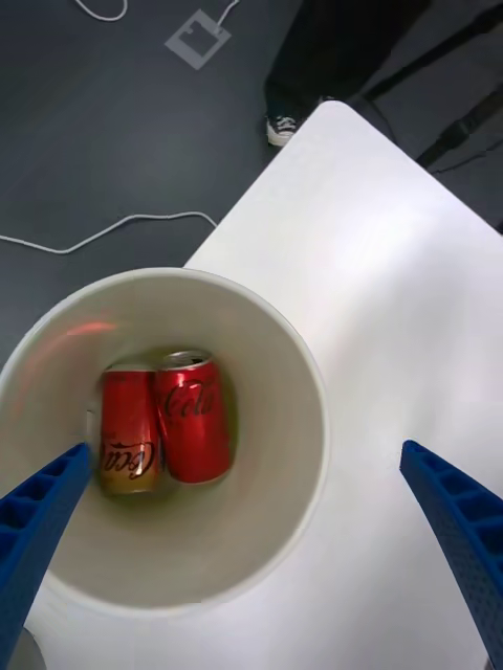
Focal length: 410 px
### So how long's the red can near (193, 417) in cm?
11.9 centimeters

### How far into the scene is the red can near (193, 417), counting from the camera in cm?
36.5 centimeters

### With the gripper opened to 12 centimeters, will the red can near (193, 417) fit between the fingers?
yes

